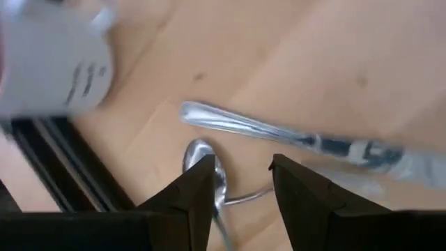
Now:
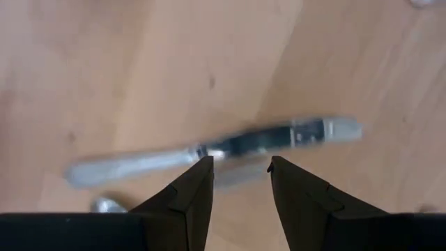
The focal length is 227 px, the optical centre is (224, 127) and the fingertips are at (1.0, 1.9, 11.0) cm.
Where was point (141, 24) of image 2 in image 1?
out of view
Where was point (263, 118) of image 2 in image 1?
[394, 138]
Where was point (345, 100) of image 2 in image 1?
out of view
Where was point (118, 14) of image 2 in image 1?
out of view
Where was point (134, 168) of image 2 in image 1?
[240, 128]
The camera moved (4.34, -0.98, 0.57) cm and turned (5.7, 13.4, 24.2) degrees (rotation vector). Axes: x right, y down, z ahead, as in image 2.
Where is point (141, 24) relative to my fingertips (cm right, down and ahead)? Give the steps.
Same point in image 1: out of view, so can't triangulate
Estimated depth ≈ 15.2 cm
Right of the camera = (x - centre x) × depth / focal length = (141 - 224) × 15.2 / 227 = -5.6 cm
Down from the camera = (y - centre y) × depth / focal length = (24 - 127) × 15.2 / 227 = -6.9 cm
From the fingertips = (right, down, depth) - fingertips = (-5.6, -6.9, 15.2) - (1.0, 1.9, 11.0) = (-6.6, -8.8, 4.2) cm
Between the fingers? no
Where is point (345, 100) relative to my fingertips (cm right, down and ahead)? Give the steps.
Same point in image 1: out of view, so can't triangulate
Estimated depth ≈ 14.6 cm
Right of the camera = (x - centre x) × depth / focal length = (345 - 224) × 14.6 / 227 = 7.8 cm
Down from the camera = (y - centre y) × depth / focal length = (100 - 127) × 14.6 / 227 = -1.7 cm
From the fingertips = (right, down, depth) - fingertips = (7.8, -1.7, 14.6) - (1.0, 1.9, 11.0) = (6.8, -3.6, 3.6) cm
Between the fingers? no
